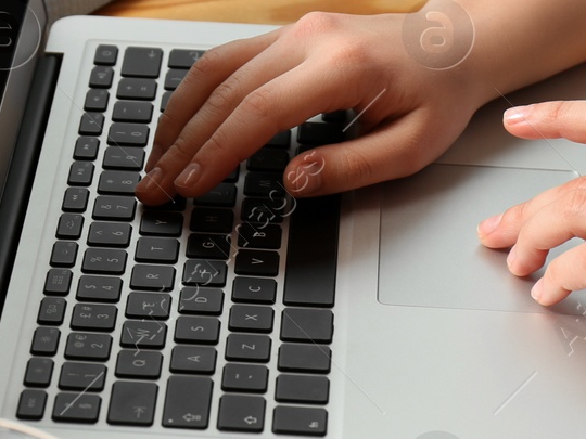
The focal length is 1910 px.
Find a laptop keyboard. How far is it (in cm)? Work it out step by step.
Location: (180, 280)
Endpoints: (125, 48), (218, 429)
Span in the image = √((218 - 125)² + (429 - 48)²) = 392 px
Physical span ≈ 13.3 cm
Distance = focal length · physical span / span in the image = 1910 · 13.3 / 392 = 64.8 cm
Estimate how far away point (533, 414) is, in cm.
60.6
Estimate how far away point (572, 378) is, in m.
0.619
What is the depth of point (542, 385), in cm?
61.6
